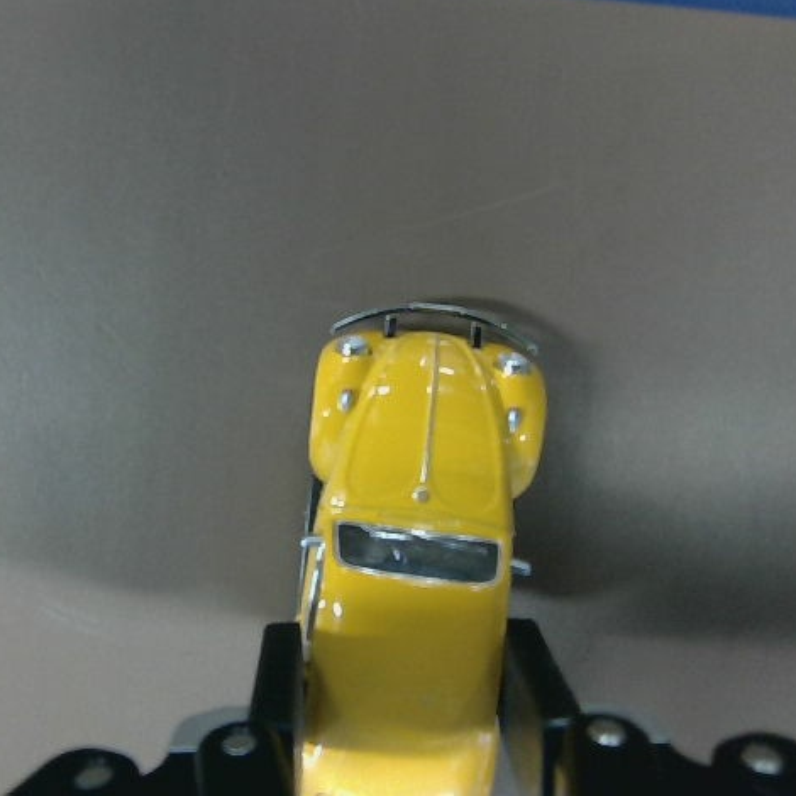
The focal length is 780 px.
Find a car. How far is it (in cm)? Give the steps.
Position in the image: (419, 541)
Edges: (302, 543), (509, 561)
Size in pixels = √((509 − 302)² + (561 − 543)²) = 208 px
Physical size ≈ 4.0 cm
Distance = focal length × physical size / size in pixels = 780 × 4.0 / 208 = 15.0 cm
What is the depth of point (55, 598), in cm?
19.0
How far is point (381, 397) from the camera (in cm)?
15.1
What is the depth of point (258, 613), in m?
0.19
